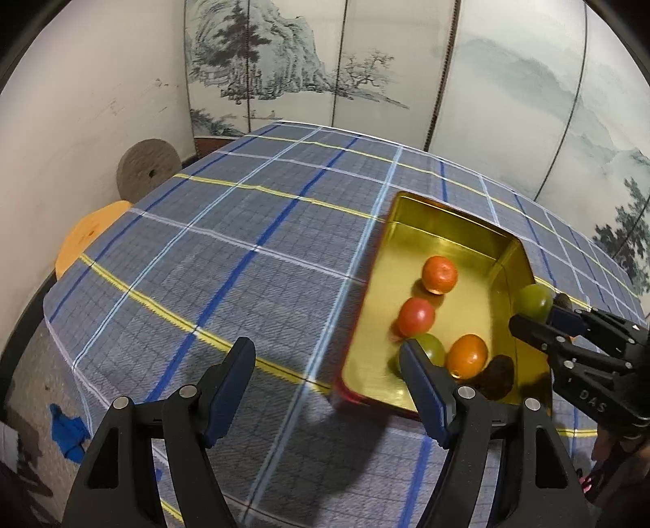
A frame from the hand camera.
viewer distance to the surface at (305, 239) - 0.27 m
depth of the surface at (400, 68) - 0.65 m
distance the surface at (459, 247) to the surface at (397, 104) - 0.78 m
closer one (the surface at (459, 247), the surface at (274, 423)) - The surface at (274, 423)
